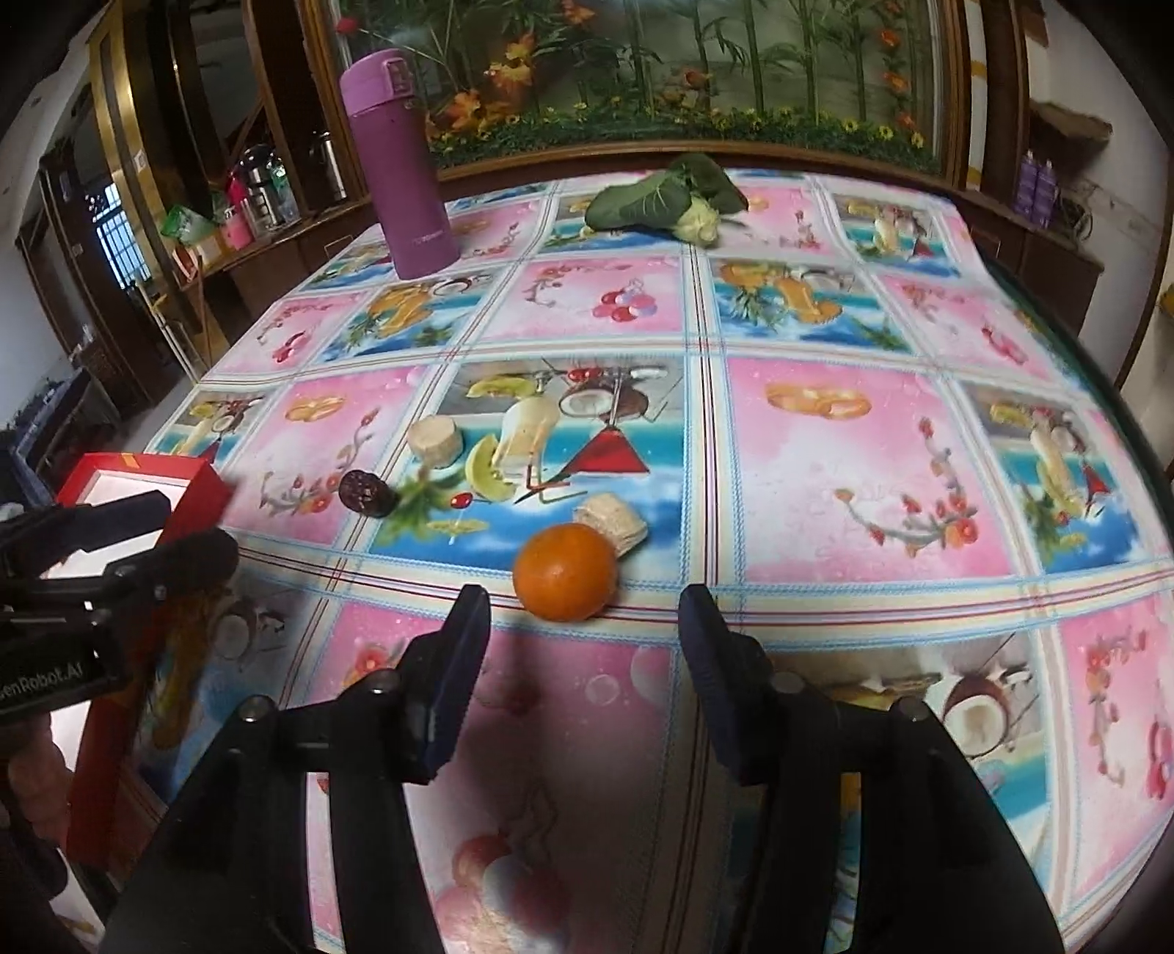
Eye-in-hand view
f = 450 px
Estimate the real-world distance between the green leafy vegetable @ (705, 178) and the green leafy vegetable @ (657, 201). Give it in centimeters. 4.6
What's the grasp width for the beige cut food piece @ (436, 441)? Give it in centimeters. 2.3
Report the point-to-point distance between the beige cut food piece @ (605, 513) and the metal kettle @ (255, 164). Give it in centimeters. 194.6
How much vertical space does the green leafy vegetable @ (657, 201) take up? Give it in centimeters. 5.3
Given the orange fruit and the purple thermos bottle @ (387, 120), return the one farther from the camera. purple thermos bottle
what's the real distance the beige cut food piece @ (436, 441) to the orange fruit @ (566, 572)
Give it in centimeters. 9.7
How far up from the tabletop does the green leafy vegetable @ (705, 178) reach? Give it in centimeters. 7.3
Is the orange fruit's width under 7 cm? yes
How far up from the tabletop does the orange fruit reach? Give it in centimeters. 2.6
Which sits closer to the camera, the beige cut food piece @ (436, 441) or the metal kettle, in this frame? beige cut food piece
